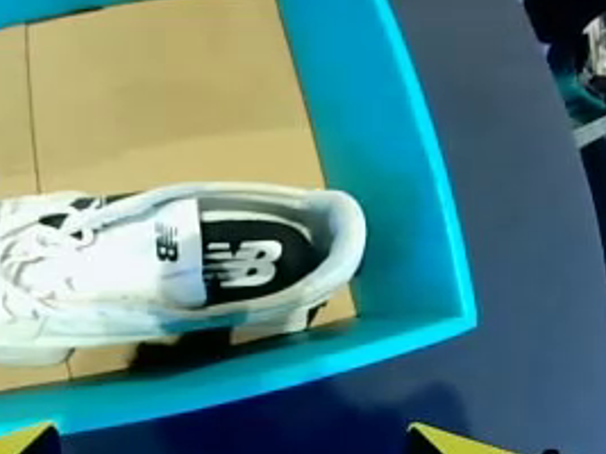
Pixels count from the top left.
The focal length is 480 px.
Relative to the camera, the surface at <51, 284> sits at a depth of 217 millimetres.
distance from the surface at <402, 189> to the surface at <339, 146> is roughly 80 millimetres
The nearer to the camera, of the surface at <402, 189> and the surface at <536, 359>, is the surface at <402, 189>.
The camera sees the surface at <339, 146> at a depth of 332 millimetres.
The camera's distance to the surface at <71, 48> comes out to 324 millimetres.
From where the picture was taken, the surface at <237, 87> is about 359 millimetres away.
The camera is separated from the surface at <114, 12> by 339 millimetres.
The estimated distance from the surface at <71, 48> to the surface at <237, 87> is 136 millimetres.
